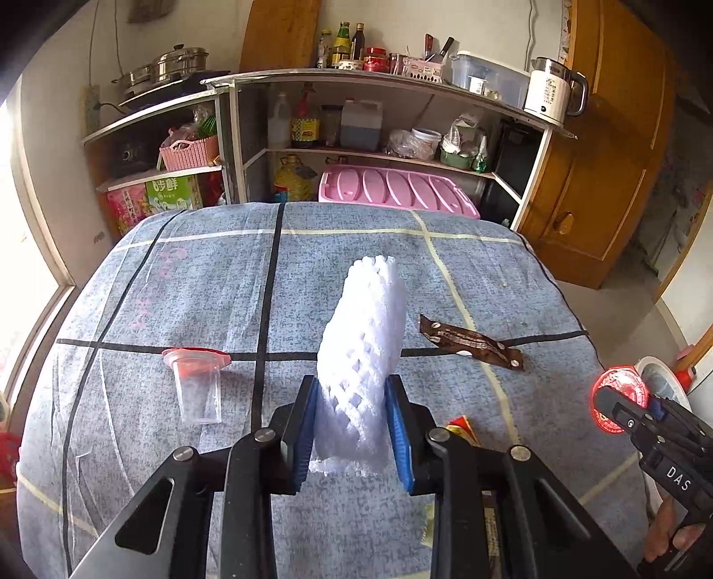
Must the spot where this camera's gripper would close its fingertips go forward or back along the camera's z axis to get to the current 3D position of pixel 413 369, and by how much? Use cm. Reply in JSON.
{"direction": "forward", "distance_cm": 5.9}

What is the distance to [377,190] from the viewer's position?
847 millimetres

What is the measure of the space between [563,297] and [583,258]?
1254mm

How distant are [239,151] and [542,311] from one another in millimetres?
900

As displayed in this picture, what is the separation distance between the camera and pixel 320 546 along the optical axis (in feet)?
0.349

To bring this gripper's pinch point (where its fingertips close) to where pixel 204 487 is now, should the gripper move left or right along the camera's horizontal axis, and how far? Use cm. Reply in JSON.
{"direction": "left", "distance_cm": 4.1}

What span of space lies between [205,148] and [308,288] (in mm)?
777

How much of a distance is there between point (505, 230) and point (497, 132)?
102.1 centimetres

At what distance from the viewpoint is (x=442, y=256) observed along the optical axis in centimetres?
28.5

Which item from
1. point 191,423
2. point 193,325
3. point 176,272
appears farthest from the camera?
point 176,272

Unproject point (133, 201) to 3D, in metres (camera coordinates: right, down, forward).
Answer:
(-0.935, -0.467, 0.815)

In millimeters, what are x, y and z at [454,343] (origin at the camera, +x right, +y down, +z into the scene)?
(78, 25, 201)

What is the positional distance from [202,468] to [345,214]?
306 mm

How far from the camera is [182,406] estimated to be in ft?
0.487

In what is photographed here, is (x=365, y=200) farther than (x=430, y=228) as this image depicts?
Yes

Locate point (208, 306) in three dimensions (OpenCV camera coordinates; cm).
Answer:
(-12.3, -0.5, 21.0)

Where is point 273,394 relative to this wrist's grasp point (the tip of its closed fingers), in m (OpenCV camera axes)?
(-0.051, 0.019, 0.036)

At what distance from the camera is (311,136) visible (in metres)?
0.917

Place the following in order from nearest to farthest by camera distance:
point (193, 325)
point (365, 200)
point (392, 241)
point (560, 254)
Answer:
point (193, 325) < point (392, 241) < point (365, 200) < point (560, 254)

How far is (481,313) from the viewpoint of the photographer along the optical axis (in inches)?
9.07

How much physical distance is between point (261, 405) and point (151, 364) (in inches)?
3.83

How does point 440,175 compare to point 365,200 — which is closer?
point 365,200

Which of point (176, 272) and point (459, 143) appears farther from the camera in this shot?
point (459, 143)

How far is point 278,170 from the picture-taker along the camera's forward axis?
42.34 inches

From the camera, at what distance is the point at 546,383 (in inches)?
7.13

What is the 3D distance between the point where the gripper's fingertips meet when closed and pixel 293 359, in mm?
70

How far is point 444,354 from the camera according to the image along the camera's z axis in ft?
0.655
